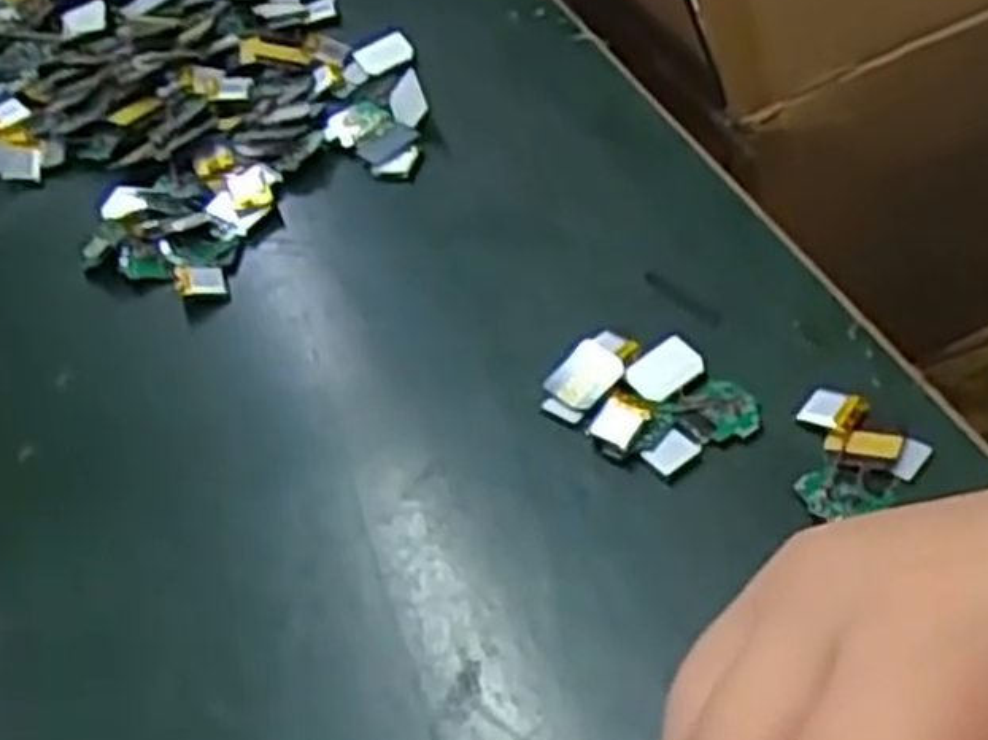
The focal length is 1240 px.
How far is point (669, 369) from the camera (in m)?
0.377
